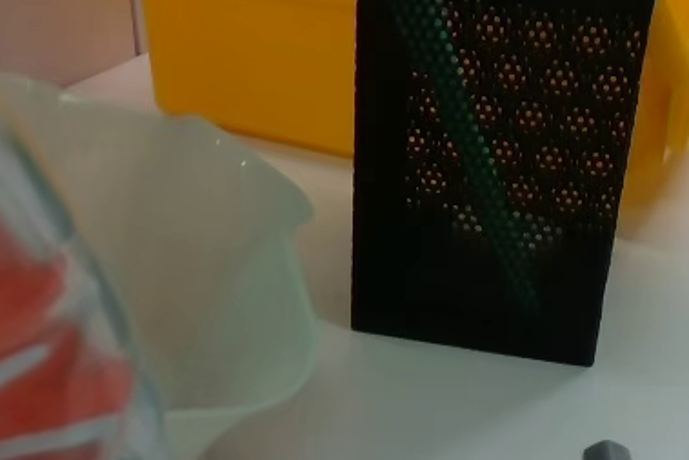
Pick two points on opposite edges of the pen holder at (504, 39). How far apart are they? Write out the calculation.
Physical size ≈ 7.0 cm
Edge pixels: (356, 112), (629, 139)
Size in pixels = √((629 − 356)² + (139 − 112)²) = 274 px
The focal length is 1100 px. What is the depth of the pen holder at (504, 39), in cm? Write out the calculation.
Depth = focal length × physical size / size in pixels = 1100 × 7.0 / 274 = 28.1 cm
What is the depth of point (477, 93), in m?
0.279
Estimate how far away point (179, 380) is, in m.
0.280
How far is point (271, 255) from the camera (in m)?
0.253
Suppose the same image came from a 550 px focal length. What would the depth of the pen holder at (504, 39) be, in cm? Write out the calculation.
Depth = focal length × physical size / size in pixels = 550 × 7.0 / 274 = 14.1 cm
